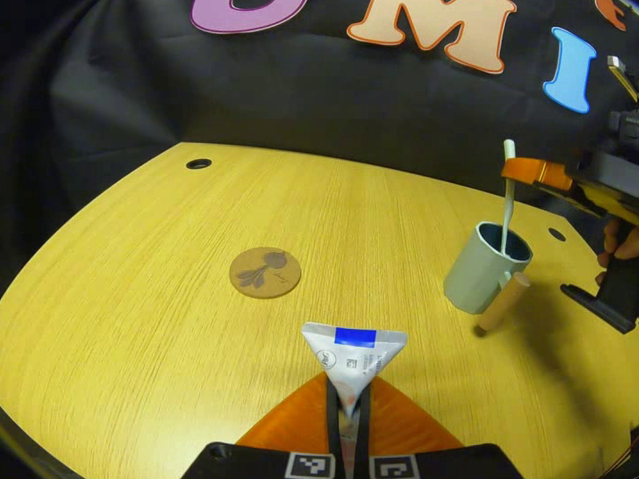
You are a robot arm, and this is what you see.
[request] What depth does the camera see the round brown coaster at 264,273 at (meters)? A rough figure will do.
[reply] 0.32 meters.
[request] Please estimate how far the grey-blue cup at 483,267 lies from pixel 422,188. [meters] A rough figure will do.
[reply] 0.35 meters.
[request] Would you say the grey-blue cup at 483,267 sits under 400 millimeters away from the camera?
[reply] Yes.
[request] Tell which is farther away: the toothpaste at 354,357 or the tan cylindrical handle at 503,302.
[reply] The tan cylindrical handle.
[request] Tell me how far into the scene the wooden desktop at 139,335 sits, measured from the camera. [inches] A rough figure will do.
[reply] 9 inches.
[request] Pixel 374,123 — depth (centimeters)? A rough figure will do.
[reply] 57 centimeters.
